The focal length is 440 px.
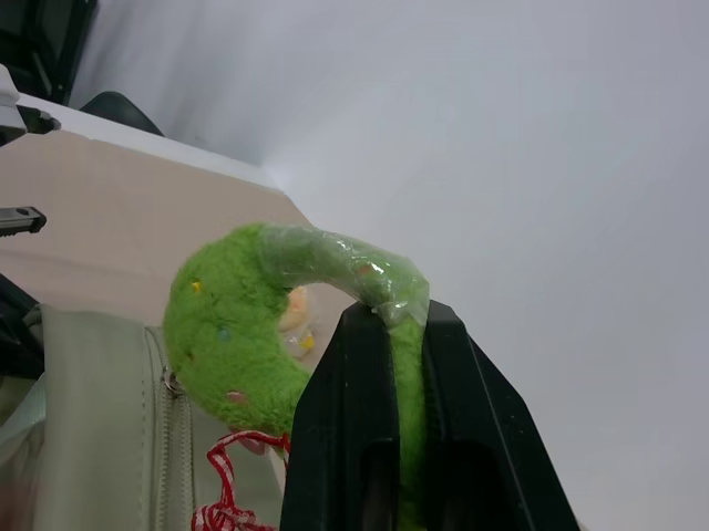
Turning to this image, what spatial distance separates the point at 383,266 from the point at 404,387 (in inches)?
0.87

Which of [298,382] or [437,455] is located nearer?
[437,455]

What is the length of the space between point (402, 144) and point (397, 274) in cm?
70.5

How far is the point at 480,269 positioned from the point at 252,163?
0.598 metres

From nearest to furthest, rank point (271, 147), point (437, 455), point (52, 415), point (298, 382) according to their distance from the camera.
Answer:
point (437, 455) < point (298, 382) < point (52, 415) < point (271, 147)

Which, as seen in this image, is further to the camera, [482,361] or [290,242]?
[290,242]

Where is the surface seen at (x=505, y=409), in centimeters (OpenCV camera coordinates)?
(2.3, 2.1, 6.3)

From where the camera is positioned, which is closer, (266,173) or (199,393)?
(199,393)

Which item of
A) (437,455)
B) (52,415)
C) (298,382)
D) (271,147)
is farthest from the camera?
(271,147)

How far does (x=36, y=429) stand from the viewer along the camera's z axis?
160mm

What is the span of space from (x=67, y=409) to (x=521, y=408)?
14.7 cm

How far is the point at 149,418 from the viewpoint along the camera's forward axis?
0.153m

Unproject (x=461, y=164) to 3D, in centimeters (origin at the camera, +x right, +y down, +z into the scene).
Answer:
(17.2, -15.7, 67.2)

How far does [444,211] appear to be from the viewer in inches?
26.83

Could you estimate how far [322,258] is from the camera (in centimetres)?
9.2

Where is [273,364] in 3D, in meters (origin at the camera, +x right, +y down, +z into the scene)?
(-0.017, 0.022, 0.099)

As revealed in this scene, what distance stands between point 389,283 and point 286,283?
35 mm

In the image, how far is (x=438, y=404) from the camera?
63 millimetres

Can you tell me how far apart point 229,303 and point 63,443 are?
0.297ft

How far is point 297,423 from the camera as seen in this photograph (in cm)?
6.3

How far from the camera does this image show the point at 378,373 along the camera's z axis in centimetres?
6.6

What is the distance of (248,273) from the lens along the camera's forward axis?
106 millimetres

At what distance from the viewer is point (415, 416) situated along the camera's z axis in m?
0.068
